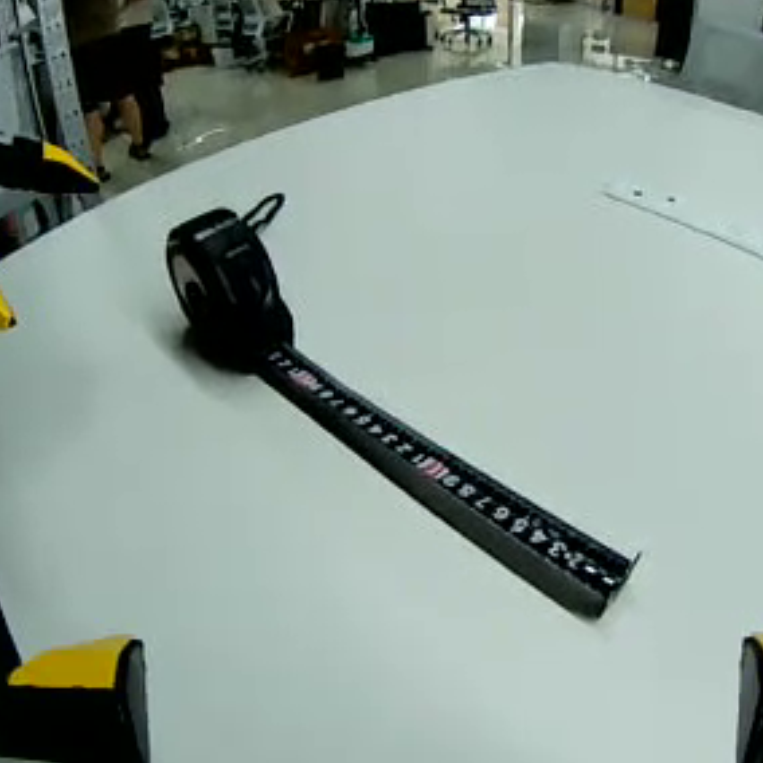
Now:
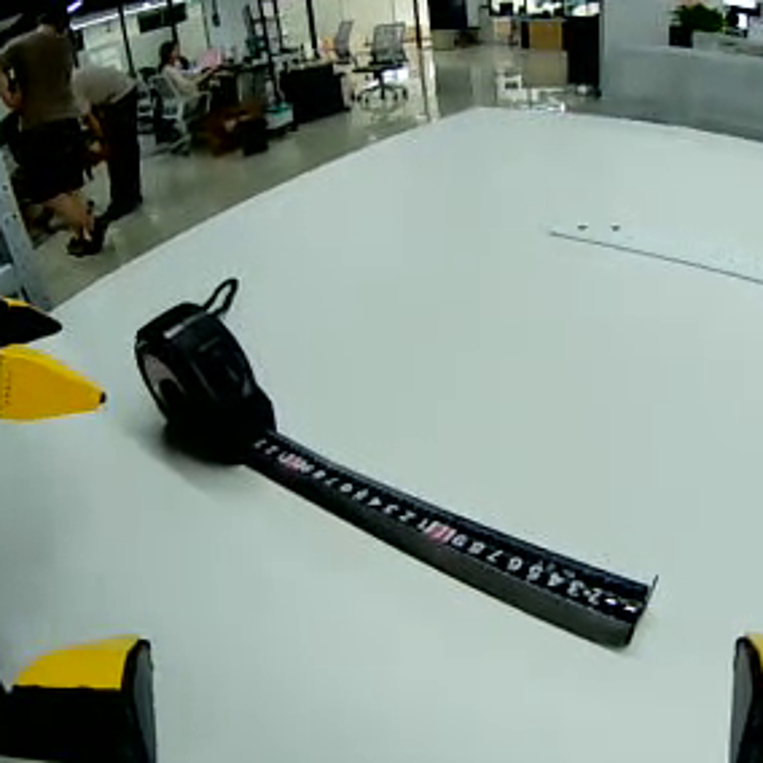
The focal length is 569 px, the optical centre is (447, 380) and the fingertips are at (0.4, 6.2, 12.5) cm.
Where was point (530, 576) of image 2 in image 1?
[514, 528]
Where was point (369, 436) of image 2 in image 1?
[385, 365]
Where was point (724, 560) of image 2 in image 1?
[716, 549]
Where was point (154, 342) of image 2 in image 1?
[185, 243]
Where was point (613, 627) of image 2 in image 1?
[588, 596]
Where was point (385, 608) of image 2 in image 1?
[366, 538]
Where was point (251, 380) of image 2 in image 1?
[274, 292]
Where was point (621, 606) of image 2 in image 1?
[599, 576]
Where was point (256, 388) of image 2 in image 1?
[278, 300]
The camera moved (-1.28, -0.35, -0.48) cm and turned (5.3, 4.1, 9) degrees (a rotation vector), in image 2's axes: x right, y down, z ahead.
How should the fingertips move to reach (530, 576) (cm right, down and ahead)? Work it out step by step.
In image 1: (514, 528)
Lens distortion: small
With the camera's turn undone = (514, 528) rotated by (-5.3, -4.1, -9) degrees = (501, 575)
Shift in x = 501 − 530 = -29 px
Pixels from centre = 501 − 447 = 54 px
Depth = (focal length × move right − pixels from centre × move ahead) / shift = (569 × (-1.28) − 54 × (-0.48)) / (-29) = (-728.32 − (-25.92)) / (-29) = -702.4 / (-29) = 24.2 cm
Right of the camera ≈ 3.7 cm
Down from the camera ≈ 8.8 cm
Offset = (right, down, depth) − fingertips = (3.7, 8.8, 24.2) − (0.4, 6.2, 12.5) = (3.3, 2.6, 11.7) cm
Would the fingertips close on that exact spot? no
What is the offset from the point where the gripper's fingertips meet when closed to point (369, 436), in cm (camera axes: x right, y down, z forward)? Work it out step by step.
In image 1: (385, 365)
Lens distortion: small
With the camera's turn undone = (385, 365) rotated by (-5.3, -4.1, -9) degrees = (346, 431)
Shift in x = 346 − 369 = -23 px
Pixels from centre = 346 − 447 = -101 px
Depth = (focal length × move right − pixels from centre × move ahead) / shift = (569 × (-1.28) − (-101) × (-0.48)) / (-23) = (-728.32 − 48.48) / (-23) = -776.8 / (-23) = 33.8 cm
Right of the camera = (x − centre x) × depth / focal length = (369 − 447) × 33.8 / 569 = -4.6 cm
Down from the camera = (y − centre y) × depth / focal length = (436 − 380) × 33.8 / 569 = 3.3 cm
Offset = (right, down, depth) − fingertips = (-4.6, 3.3, 33.8) − (0.4, 6.2, 12.5) = (-5.0, -2.9, 21.3) cm
Would the fingertips close on that exact spot? no
